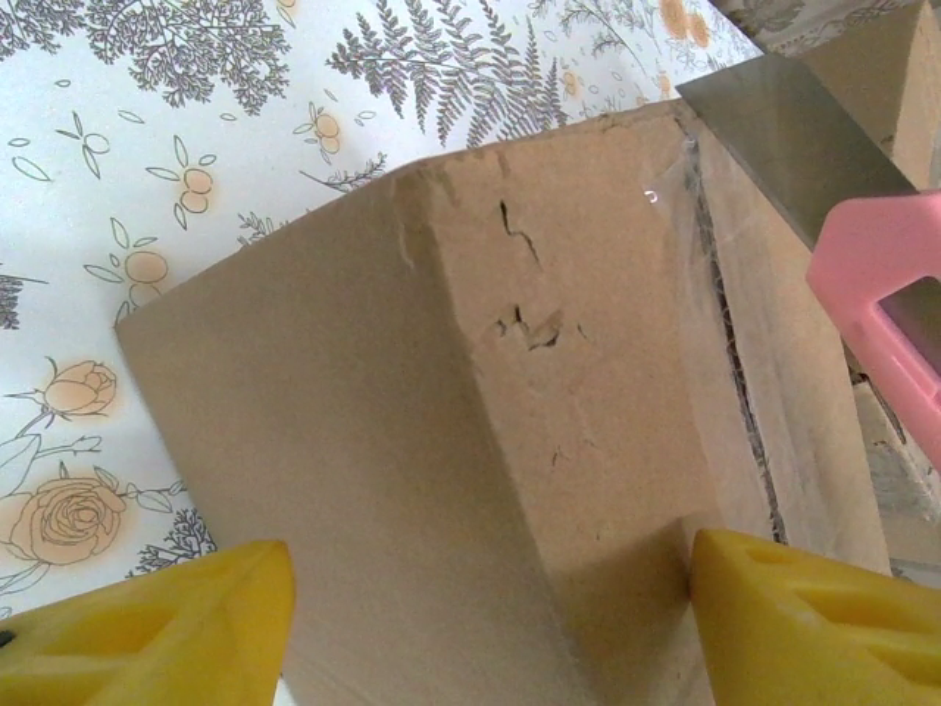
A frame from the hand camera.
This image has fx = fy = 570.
> I'd like the distance from the camera to the thin blade at (796, 140).
Roughly 9 cm
> The gripper must shift which way to line up with the thin blade at (796, 140), left or right?
Right
> Is moving up or moving down in the wrist cam view what aims the gripper at the thin blade at (796, 140)?
Up
